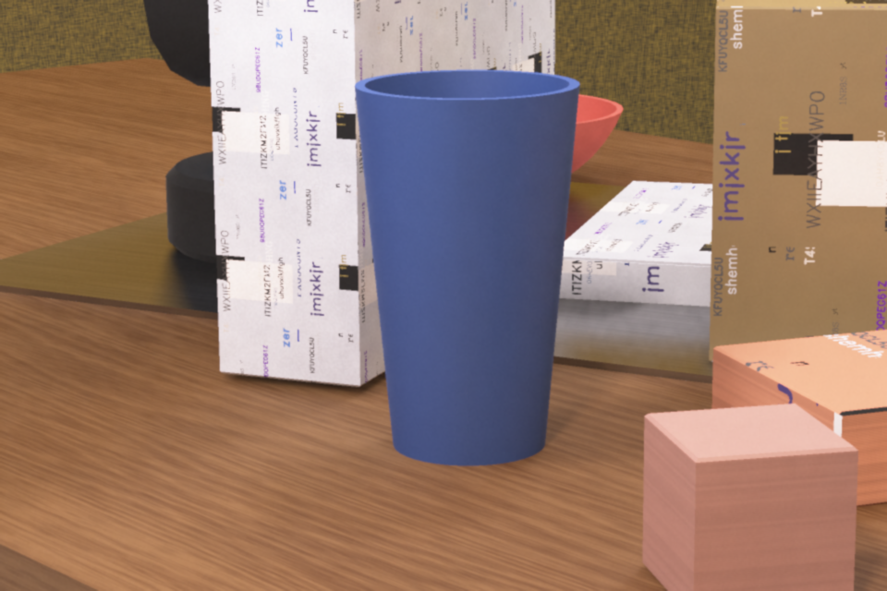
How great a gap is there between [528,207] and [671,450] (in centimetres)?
12.0

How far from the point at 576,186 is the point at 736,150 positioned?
356 mm

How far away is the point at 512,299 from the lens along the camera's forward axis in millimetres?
656

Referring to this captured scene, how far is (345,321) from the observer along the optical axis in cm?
74.3

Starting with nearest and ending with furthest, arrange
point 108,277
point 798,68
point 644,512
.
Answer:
point 644,512
point 798,68
point 108,277

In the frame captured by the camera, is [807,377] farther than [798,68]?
No

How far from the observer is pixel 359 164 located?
0.731 m

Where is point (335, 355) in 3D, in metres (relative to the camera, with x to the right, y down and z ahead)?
(-0.036, 0.020, 0.747)

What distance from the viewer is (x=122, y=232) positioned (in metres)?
1.006

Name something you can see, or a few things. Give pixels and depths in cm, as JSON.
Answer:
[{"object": "cup", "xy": [467, 253], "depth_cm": 64.9}]

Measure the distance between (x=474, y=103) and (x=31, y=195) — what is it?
1.717ft

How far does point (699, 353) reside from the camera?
30.98 inches

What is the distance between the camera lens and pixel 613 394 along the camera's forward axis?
745 millimetres

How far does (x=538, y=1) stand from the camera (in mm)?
877

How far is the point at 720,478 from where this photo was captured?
537 millimetres

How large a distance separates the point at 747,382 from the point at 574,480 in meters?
0.063

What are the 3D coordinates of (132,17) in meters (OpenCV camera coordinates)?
(-0.475, -0.425, 3.424)

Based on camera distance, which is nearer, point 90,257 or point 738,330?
point 738,330
